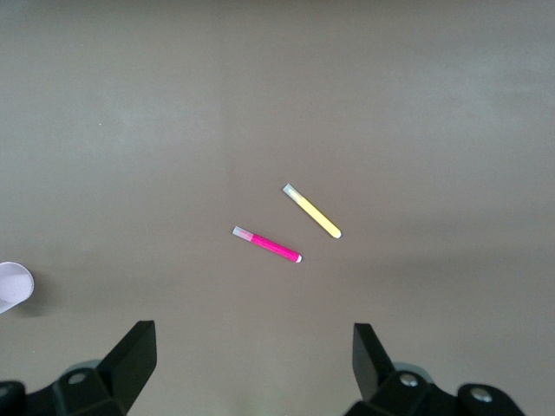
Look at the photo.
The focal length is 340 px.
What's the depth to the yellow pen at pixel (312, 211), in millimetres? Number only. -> 594
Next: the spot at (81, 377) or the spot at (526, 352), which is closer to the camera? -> spot at (81, 377)
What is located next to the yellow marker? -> A pink marker lies next to it on the grey surface.
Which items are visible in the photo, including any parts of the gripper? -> A yellow pen, a pink pen, part of a white cup-like object and two black gripper fingers are visible on or above a plain grey surface.
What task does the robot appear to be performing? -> Possibly picking up markers.
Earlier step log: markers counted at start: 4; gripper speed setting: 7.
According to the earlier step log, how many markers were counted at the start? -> 4 markers.
